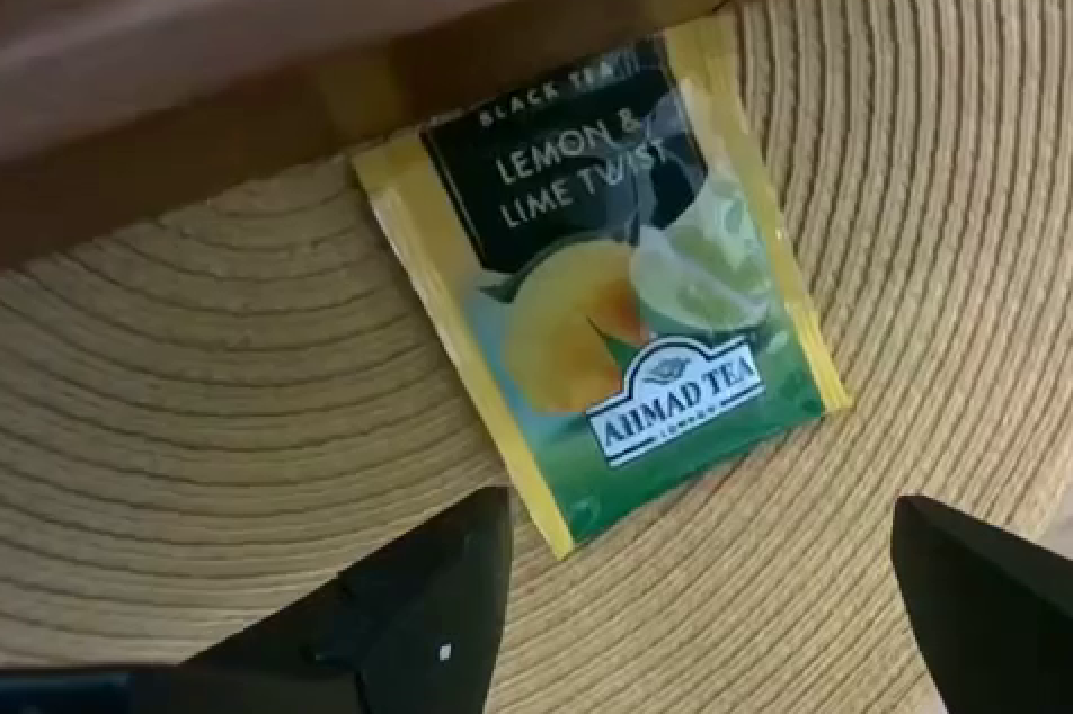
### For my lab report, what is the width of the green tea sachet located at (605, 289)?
6.6cm

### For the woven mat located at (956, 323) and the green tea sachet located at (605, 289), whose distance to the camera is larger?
the woven mat

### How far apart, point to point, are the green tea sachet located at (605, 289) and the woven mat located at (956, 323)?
7.8cm

